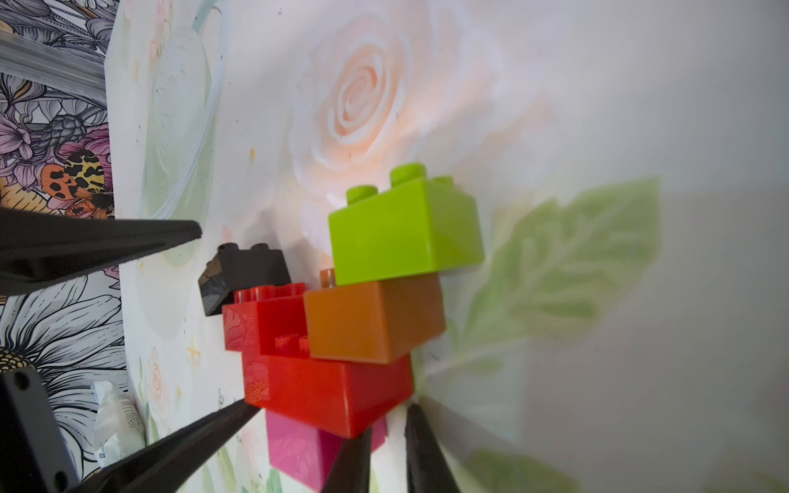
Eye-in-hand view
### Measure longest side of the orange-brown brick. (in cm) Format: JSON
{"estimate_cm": 4.4}

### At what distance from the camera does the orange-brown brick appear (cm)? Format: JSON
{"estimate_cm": 7.6}

